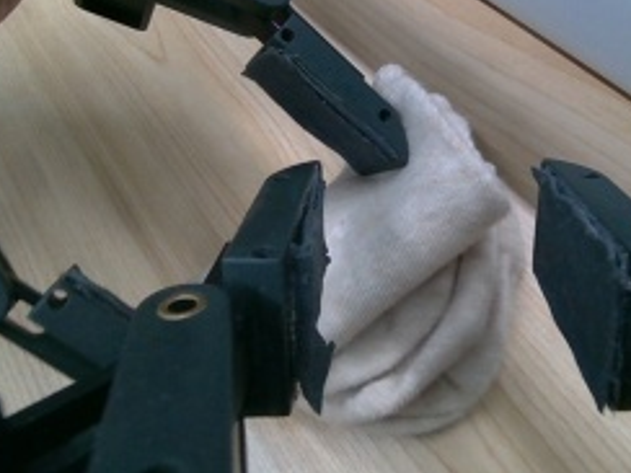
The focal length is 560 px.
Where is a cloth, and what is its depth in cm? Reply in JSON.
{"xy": [420, 226], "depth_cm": 11.7}
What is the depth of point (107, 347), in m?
0.103
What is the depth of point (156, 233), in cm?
17.4
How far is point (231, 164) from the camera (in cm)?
18.1
